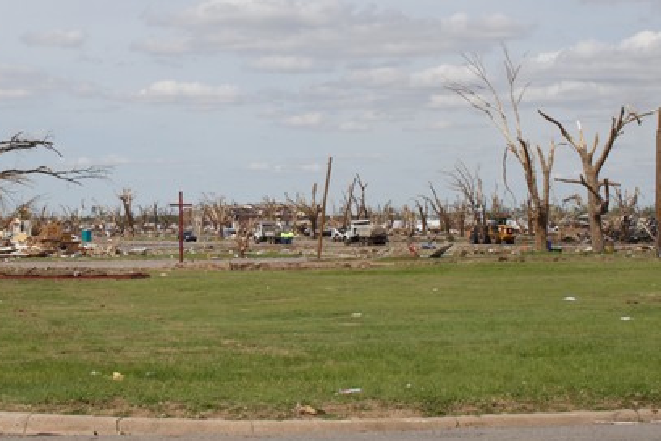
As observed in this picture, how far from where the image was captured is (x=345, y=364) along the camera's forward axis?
669 inches

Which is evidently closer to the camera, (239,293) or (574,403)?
(574,403)

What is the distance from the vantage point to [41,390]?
14618 mm

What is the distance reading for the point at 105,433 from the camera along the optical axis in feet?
42.3

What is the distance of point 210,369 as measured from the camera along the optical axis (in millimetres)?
16571

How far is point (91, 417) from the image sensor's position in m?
13.3

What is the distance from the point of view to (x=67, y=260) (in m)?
66.8

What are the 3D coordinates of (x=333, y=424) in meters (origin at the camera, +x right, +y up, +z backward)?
(0.02, -1.91, -13.22)

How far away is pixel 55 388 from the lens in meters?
14.7

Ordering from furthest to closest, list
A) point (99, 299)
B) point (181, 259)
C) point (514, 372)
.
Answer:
point (181, 259)
point (99, 299)
point (514, 372)

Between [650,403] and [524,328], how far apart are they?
6.87m

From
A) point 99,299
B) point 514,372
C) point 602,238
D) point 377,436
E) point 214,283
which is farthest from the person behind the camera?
point 602,238

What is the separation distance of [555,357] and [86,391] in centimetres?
609

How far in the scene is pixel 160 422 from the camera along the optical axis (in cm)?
1311

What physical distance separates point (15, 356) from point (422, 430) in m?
7.07

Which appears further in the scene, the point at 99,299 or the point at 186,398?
the point at 99,299

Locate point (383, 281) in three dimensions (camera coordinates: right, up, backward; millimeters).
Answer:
(1442, -1676, -38438)

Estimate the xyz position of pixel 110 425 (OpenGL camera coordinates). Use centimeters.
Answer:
(-207, -194, -1307)

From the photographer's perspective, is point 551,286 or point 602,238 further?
point 602,238

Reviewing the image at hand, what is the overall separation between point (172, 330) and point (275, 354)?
15.7 feet

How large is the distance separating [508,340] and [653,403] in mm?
5094

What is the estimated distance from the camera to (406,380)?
15.5 meters

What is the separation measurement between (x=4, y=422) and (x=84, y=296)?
66.2 feet
